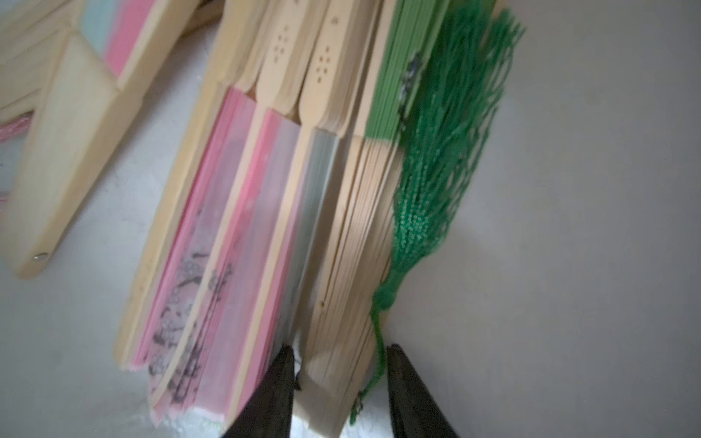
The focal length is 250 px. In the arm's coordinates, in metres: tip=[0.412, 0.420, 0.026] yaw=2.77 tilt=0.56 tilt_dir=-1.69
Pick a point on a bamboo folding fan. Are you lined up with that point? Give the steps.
Bamboo folding fan: at (341, 303)
Going straight down, the gripper lands at: (344, 359)
Offset right in the image ≈ 0.000 m
Offset up in the image ≈ 0.022 m
Image right, in the arm's axes = (cos(yaw), sin(yaw)) = (cos(2.77), sin(2.77)) = (-0.932, 0.363)
Image up, in the arm's axes = (-sin(yaw), cos(yaw)) = (-0.363, -0.932)
Move = offset right × image right + offset up × image up = 0.000 × (-0.932, 0.363) + 0.022 × (-0.363, -0.932) = (-0.008, -0.021) m
Target = tip + move = (0.412, 0.420) + (-0.008, -0.021) = (0.404, 0.399) m
Distance to move = √((-0.008)² + (-0.021)²) = 0.022 m
Lined up (within 0.02 m)? 0.022 ≥ 0.02, so no
